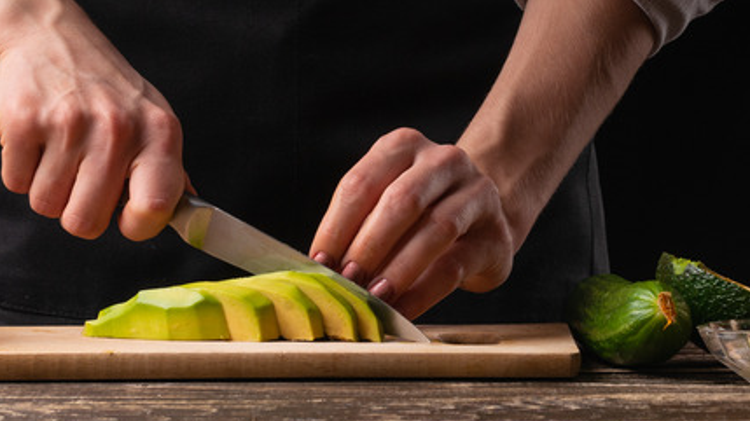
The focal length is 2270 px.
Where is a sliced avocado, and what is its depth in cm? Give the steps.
Position in the image: (163, 317)
Endpoints: (84, 324), (224, 315)
Span in the image = sqrt((224 - 84)**2 + (324 - 315)**2) = 140 px
True span ~ 8.4 cm
Depth = focal length * true span / span in the image = 2270 * 8.4 / 140 = 136.2 cm
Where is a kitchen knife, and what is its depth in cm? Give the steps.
Position in the image: (268, 255)
Endpoints: (175, 210), (429, 339)
Span in the image = sqrt((429 - 175)**2 + (339 - 210)**2) = 285 px
True span ~ 17.6 cm
Depth = focal length * true span / span in the image = 2270 * 17.6 / 285 = 140.2 cm
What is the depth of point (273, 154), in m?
1.639
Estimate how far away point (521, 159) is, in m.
1.530
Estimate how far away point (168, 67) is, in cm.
164.7
